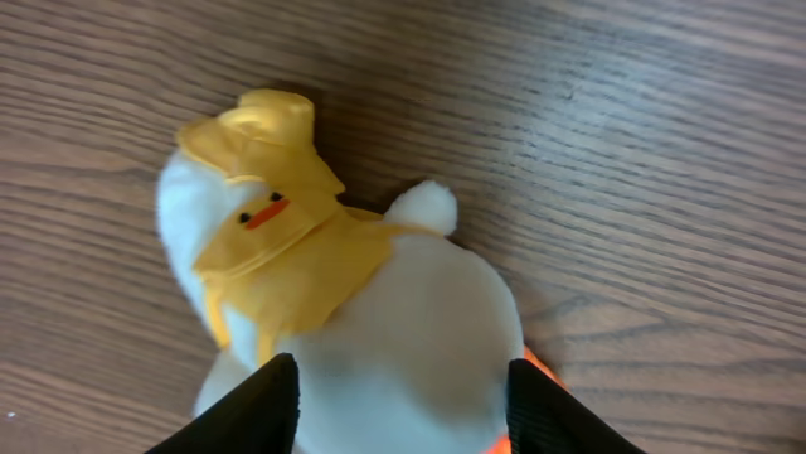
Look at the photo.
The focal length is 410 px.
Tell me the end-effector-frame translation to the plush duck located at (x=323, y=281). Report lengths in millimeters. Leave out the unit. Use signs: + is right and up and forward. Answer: (-19, +16, +14)
